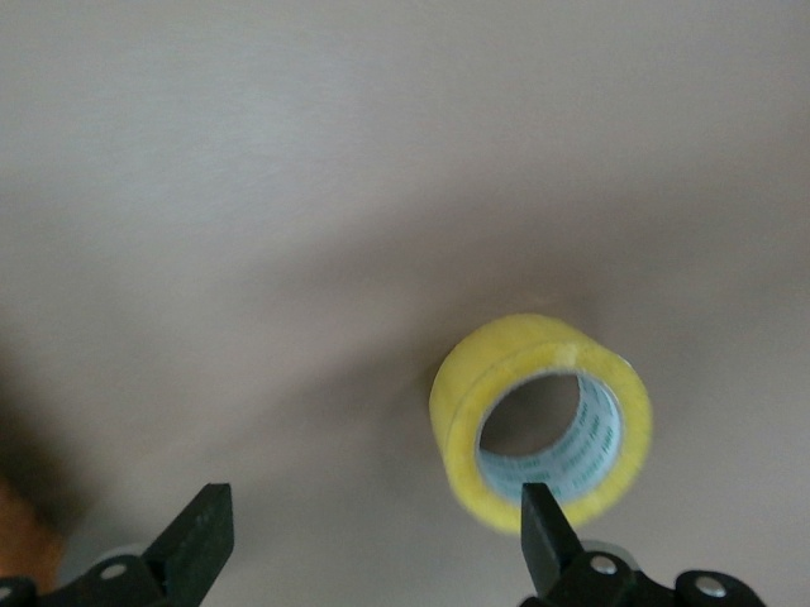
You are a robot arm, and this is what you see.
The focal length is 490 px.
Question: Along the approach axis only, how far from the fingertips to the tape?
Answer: 2.8 inches

